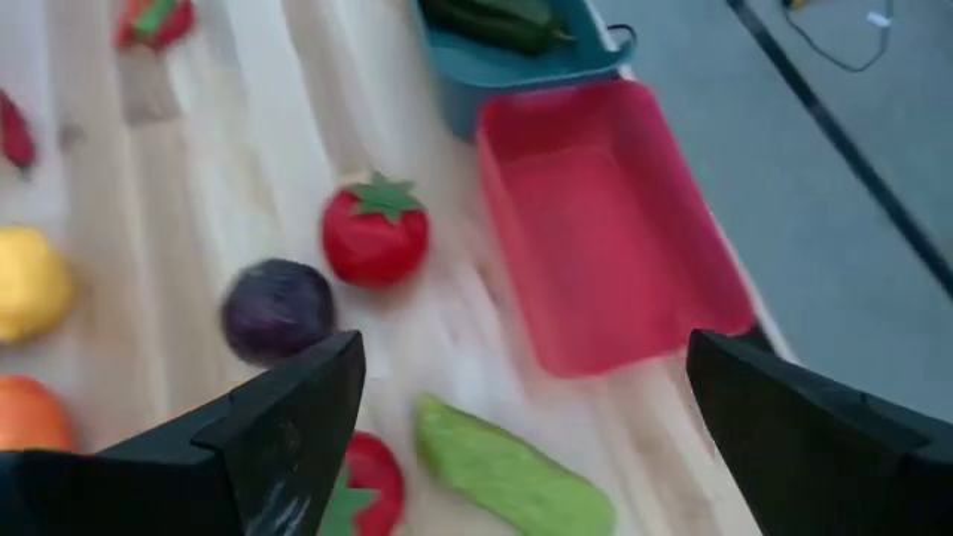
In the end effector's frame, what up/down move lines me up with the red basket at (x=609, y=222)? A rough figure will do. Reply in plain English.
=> The gripper's vertical error to the red basket at (x=609, y=222), expressed in its own frame, is 4 cm down.
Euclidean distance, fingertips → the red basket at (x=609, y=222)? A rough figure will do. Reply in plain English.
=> Measured at the fingertips, my distance to the red basket is 28 cm.
